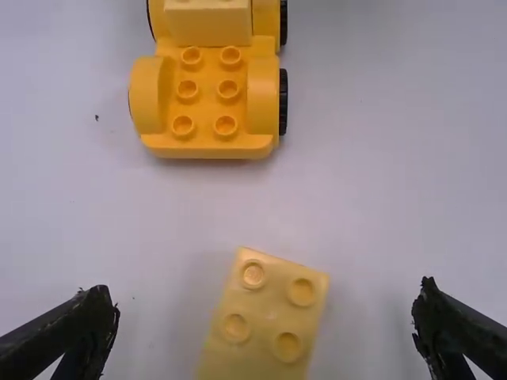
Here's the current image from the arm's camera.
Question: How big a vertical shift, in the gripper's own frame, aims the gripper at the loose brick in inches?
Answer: 0.2 inches down.

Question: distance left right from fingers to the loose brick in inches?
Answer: 0.1 inches to the right.

